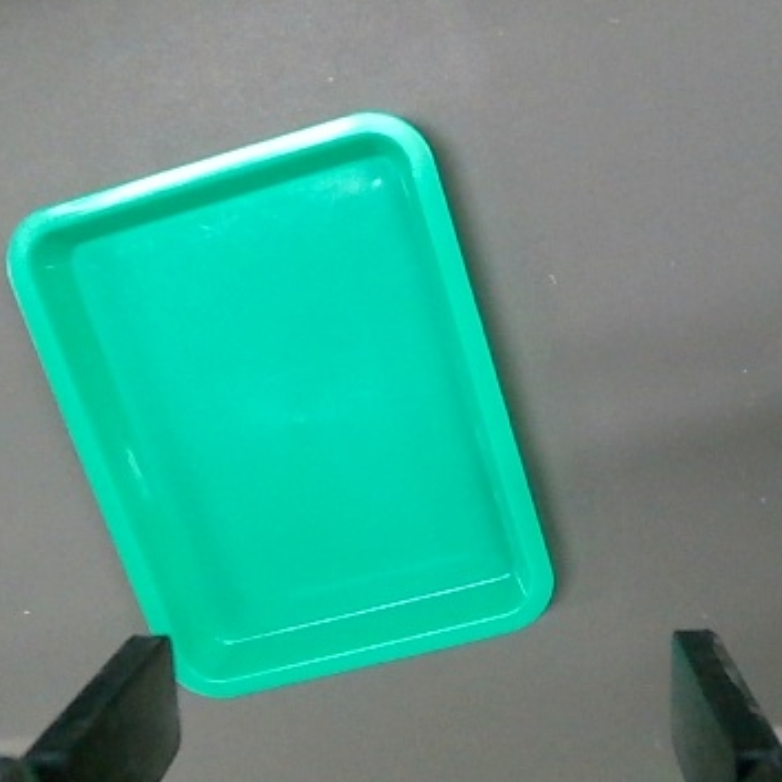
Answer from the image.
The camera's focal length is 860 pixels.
how should the end effector move to reach the green tray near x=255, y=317, relative to itself
In metres, please. 0.131 left, 0.059 up, 0.379 forward
